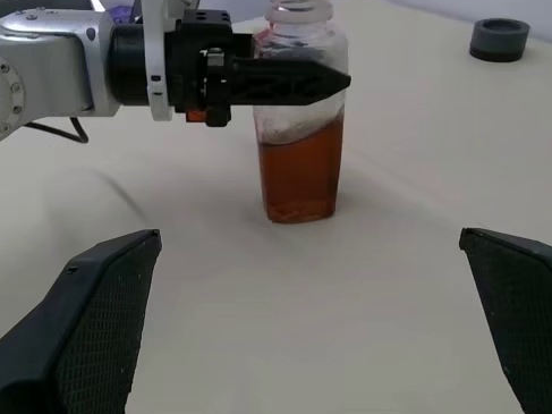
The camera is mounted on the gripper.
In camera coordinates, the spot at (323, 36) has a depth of 0.259 m.
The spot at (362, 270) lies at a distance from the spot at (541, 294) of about 0.216 m.
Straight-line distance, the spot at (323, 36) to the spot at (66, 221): 0.237 m.
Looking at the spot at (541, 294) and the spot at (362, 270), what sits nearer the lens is the spot at (541, 294).
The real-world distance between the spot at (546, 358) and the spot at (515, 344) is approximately 0.009 m.
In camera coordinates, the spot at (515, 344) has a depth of 0.083 m.
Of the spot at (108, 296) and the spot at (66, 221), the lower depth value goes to the spot at (108, 296).
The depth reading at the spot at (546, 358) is 0.074 m.
